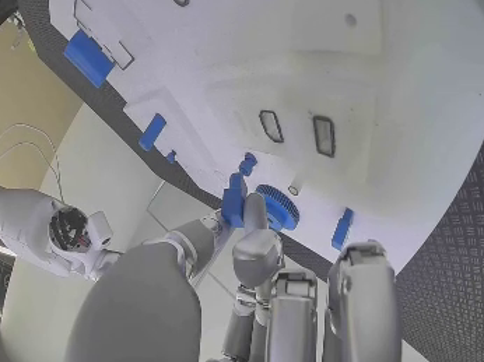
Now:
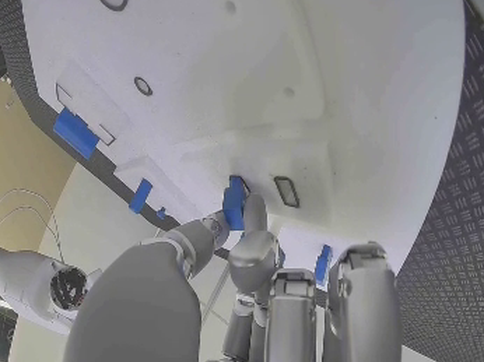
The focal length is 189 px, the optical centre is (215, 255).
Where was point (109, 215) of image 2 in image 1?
[113, 161]
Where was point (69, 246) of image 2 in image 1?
[70, 189]
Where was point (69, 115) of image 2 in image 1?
[83, 37]
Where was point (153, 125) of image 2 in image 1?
[179, 47]
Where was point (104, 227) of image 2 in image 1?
[107, 172]
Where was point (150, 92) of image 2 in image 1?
[186, 2]
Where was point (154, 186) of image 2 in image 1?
[168, 123]
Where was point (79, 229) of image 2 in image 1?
[81, 173]
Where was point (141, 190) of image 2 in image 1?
[152, 128]
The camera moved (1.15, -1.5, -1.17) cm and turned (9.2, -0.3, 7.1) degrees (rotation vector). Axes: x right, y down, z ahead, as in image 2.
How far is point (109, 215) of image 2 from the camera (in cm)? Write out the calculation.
Same point in image 1: (113, 161)
Lens distortion: too large to triangulate
Depth ≈ 137.7 cm
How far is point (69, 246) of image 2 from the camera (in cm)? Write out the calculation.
Same point in image 1: (70, 189)
Lens distortion: too large to triangulate
Depth ≈ 120.1 cm
